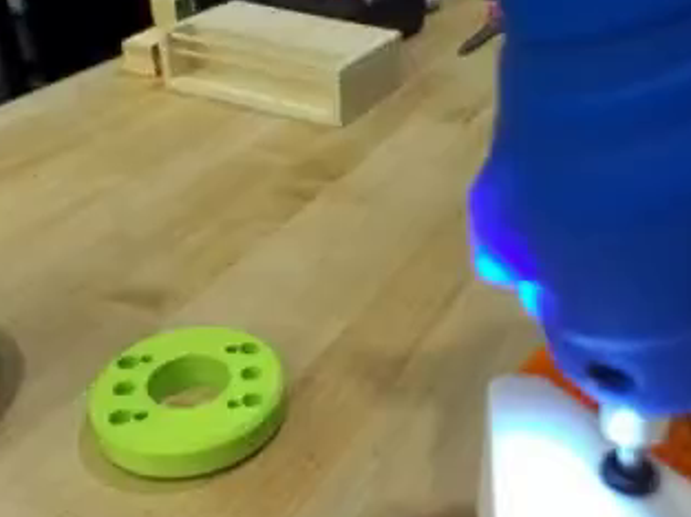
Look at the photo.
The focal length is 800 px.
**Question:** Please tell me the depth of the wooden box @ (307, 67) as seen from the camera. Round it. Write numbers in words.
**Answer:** sixty-seven centimetres

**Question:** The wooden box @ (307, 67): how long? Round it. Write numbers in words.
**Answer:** twenty-one centimetres

